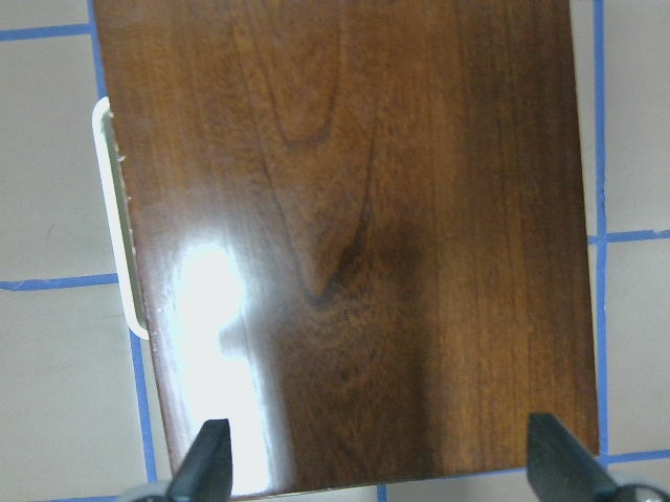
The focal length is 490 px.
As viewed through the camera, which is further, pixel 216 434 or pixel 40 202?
pixel 40 202

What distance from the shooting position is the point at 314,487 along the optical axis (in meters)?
0.293

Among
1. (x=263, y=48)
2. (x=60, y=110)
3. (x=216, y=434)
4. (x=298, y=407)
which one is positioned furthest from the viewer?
(x=60, y=110)

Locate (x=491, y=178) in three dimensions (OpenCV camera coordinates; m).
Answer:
(0.087, -0.042, 0.274)

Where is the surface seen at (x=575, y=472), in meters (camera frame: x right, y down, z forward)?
(0.056, 0.052, 0.115)

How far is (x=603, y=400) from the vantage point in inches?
20.45

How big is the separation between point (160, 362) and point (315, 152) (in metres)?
0.150

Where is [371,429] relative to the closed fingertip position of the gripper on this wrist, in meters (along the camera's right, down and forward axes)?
(0.007, 0.048, 0.129)

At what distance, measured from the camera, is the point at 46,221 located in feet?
1.591

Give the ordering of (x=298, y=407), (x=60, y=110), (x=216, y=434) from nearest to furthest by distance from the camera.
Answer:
(x=216, y=434), (x=298, y=407), (x=60, y=110)

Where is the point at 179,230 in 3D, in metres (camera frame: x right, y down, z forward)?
(-0.089, -0.013, 0.273)

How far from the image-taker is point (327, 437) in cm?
28.9

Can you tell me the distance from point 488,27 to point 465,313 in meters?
0.159

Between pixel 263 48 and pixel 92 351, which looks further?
pixel 92 351

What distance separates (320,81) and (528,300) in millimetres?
172

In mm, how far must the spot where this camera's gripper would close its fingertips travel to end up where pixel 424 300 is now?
130

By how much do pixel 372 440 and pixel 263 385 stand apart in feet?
0.240

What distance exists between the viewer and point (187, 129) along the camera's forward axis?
267mm

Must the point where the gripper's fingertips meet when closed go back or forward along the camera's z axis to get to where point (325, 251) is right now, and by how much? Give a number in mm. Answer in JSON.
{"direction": "forward", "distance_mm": 116}

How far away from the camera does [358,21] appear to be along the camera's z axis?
10.35 inches

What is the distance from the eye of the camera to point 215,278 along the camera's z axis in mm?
277

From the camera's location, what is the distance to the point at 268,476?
291mm

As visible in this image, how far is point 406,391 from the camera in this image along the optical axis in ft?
0.941

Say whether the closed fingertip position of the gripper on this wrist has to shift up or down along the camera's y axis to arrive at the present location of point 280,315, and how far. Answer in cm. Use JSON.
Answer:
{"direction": "up", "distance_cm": 2.1}

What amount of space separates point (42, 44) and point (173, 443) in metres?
0.409

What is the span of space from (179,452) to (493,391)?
189 mm

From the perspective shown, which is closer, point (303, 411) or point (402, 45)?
point (402, 45)
